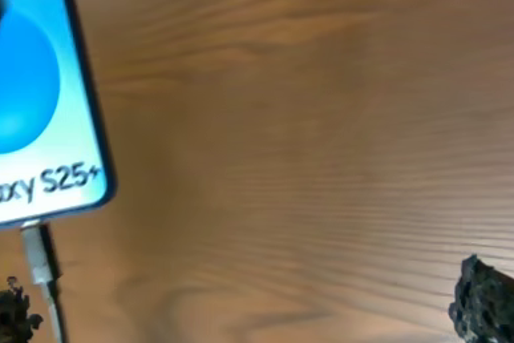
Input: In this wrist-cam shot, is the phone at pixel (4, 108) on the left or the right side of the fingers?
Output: left
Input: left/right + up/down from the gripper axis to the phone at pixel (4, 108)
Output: left: 78 mm, up: 24 mm
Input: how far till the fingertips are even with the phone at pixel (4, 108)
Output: 73 mm
